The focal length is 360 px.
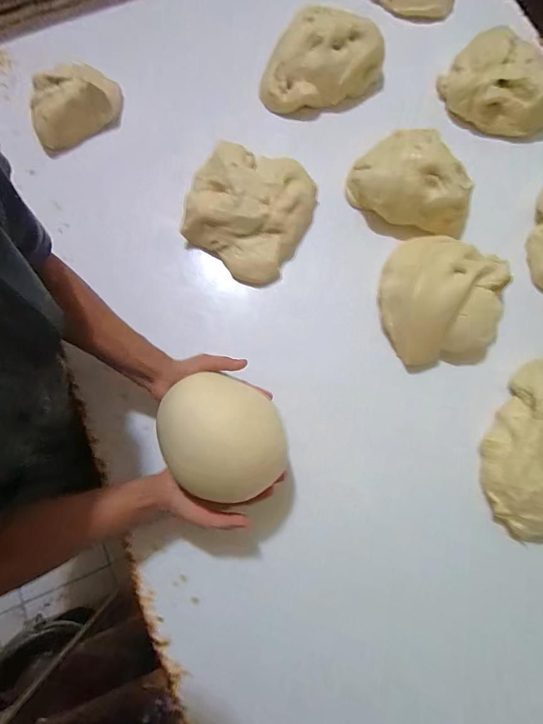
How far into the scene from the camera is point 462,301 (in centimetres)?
50.3

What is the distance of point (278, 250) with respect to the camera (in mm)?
557

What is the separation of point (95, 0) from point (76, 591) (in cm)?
153.5

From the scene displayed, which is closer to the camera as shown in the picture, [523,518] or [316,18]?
[523,518]

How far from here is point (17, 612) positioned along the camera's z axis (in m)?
1.12

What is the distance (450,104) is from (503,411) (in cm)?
53.1

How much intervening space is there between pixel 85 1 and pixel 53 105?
0.27m

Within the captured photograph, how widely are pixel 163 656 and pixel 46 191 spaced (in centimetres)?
71.2

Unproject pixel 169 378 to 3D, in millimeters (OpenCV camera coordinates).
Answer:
(-130, 20, 451)

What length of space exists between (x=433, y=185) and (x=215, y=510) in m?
0.55

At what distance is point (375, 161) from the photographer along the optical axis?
54.4 centimetres

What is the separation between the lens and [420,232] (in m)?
0.57

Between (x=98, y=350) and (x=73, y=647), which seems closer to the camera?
(x=98, y=350)

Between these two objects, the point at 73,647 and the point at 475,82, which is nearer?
the point at 475,82

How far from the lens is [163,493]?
0.44 metres

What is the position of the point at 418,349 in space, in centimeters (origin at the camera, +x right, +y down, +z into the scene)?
(21.5, -1.9, 52.0)

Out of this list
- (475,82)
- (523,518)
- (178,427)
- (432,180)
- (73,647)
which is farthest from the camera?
(73,647)

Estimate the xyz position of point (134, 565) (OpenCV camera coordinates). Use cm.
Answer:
(-18.4, 27.5, 47.8)

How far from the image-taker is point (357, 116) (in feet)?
3.47

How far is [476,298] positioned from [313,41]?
49.7 cm

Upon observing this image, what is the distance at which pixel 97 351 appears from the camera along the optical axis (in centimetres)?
44.0

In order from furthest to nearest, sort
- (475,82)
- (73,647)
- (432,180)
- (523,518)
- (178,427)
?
1. (73,647)
2. (475,82)
3. (432,180)
4. (523,518)
5. (178,427)

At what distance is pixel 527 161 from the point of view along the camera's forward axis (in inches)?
25.30
